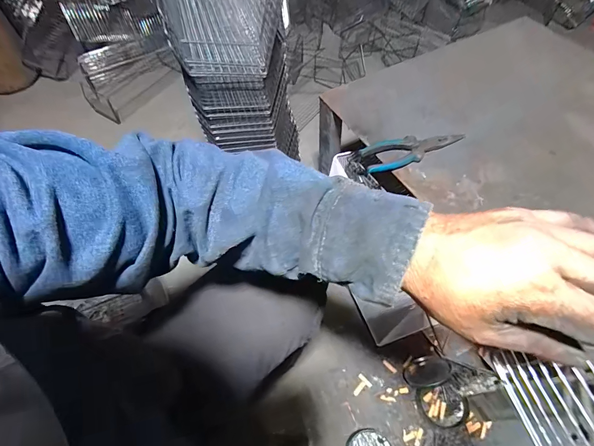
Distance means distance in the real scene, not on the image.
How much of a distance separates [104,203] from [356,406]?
690 mm

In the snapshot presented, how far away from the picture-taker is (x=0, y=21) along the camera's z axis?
3.838ft

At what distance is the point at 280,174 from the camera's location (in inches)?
9.56

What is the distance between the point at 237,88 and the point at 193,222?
1.467 feet

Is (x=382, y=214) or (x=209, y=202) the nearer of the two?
(x=382, y=214)

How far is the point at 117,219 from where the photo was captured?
0.22 m

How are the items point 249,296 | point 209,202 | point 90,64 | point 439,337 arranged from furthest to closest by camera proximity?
point 90,64
point 439,337
point 249,296
point 209,202

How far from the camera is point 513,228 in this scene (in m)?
0.19

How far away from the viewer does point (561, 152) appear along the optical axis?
574 mm

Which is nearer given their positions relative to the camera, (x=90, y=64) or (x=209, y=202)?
(x=209, y=202)

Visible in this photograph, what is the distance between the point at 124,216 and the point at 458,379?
0.74 meters

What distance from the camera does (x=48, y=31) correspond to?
1.34m

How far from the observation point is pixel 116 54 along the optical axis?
1.20 metres

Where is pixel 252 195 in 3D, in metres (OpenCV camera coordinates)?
(-0.033, -0.020, 0.248)

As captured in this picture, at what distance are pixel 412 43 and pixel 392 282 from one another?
1.36m

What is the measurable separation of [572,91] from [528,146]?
156mm

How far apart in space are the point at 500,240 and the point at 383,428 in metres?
0.66

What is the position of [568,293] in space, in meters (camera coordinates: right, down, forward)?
(0.135, 0.035, 0.171)

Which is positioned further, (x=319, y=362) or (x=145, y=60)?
(x=145, y=60)

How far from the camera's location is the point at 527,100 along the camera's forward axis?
0.60 meters

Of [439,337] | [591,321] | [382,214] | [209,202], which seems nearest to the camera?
[591,321]

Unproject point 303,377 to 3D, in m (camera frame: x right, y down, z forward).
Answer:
(0.013, 0.340, 0.752)

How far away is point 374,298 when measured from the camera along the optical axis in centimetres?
22.7
